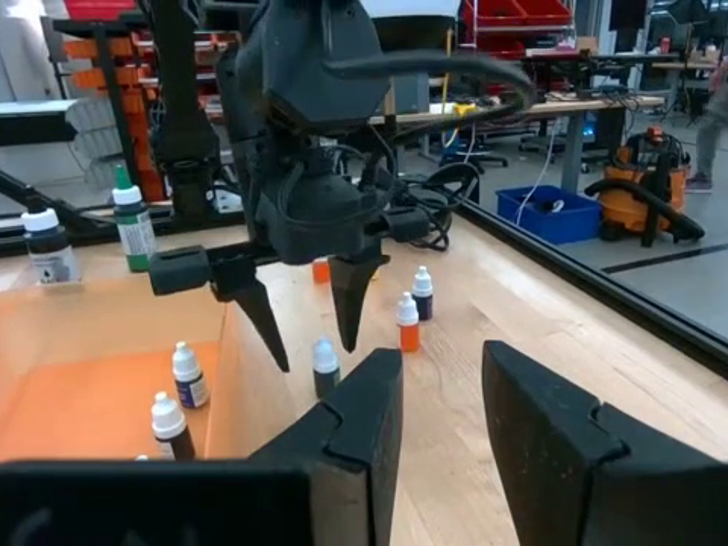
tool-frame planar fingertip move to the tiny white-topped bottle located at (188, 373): left: 15.4 centimeters, down: 12.5 centimeters
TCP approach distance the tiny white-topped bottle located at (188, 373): 19.5 centimeters
